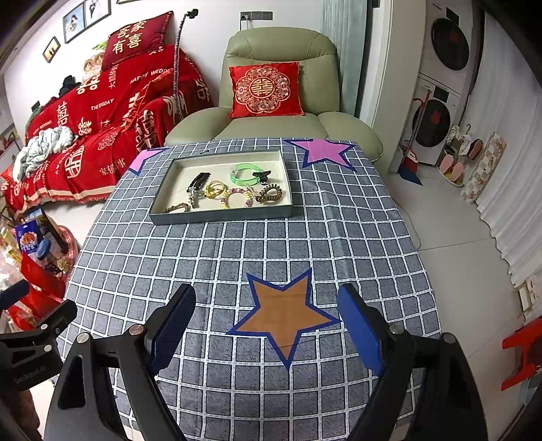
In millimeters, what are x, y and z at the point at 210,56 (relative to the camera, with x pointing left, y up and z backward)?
(460, 1455, -1225)

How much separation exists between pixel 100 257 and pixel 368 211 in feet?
2.005

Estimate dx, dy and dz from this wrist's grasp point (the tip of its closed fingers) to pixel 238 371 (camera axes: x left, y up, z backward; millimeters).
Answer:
(39, -158, -113)

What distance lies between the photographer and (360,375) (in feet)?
0.748

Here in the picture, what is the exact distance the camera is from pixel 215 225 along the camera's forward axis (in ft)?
1.329

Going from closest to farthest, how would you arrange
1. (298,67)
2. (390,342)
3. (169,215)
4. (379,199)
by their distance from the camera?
1. (390,342)
2. (169,215)
3. (379,199)
4. (298,67)

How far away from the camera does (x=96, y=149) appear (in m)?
0.962

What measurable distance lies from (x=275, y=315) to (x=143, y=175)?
530 millimetres

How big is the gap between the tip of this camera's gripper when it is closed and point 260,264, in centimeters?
22.3

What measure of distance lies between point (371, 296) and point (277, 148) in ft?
1.561

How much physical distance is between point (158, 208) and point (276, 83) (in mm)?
998

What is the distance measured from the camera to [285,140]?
0.619m

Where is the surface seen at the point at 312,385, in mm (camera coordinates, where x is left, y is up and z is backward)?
(-65, -212, -227)

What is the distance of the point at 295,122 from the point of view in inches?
37.19

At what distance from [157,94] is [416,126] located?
182.9 cm

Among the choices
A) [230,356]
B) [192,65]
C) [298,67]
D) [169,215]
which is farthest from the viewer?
[192,65]

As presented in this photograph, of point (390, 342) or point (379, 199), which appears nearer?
point (390, 342)

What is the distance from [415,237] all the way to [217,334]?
4.324ft

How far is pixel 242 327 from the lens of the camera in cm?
28.4

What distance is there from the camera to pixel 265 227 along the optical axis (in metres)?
0.400

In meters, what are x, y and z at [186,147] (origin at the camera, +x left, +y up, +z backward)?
(0.263, 0.281, -0.619)

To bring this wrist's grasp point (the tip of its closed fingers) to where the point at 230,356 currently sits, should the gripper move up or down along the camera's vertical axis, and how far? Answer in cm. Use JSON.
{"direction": "down", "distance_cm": 14.1}

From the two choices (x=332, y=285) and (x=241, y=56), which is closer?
(x=332, y=285)

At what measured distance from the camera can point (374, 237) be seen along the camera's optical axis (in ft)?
1.267

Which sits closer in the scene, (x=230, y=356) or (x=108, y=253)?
(x=230, y=356)

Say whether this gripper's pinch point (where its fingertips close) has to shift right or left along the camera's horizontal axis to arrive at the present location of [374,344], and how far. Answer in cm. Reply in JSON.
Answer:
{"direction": "right", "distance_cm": 4.3}

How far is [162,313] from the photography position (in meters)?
0.080
